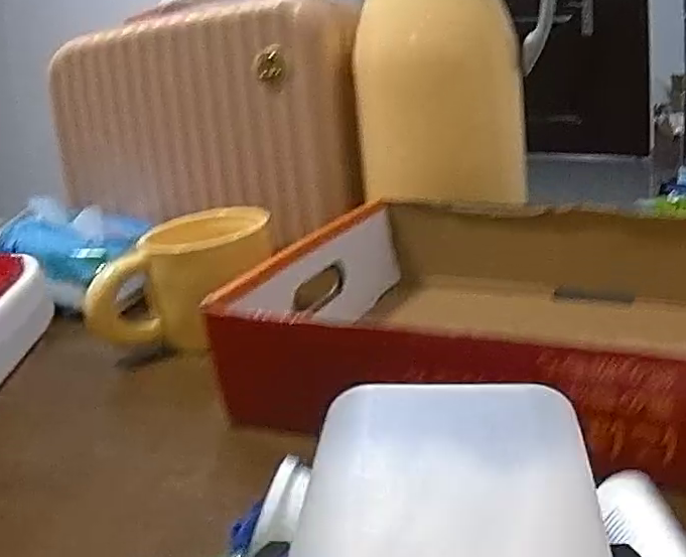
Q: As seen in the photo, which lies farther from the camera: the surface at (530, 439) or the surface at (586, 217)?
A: surface at (586, 217)
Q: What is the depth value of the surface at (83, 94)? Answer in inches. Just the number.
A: 26.7
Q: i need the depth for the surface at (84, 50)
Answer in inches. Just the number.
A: 26.1
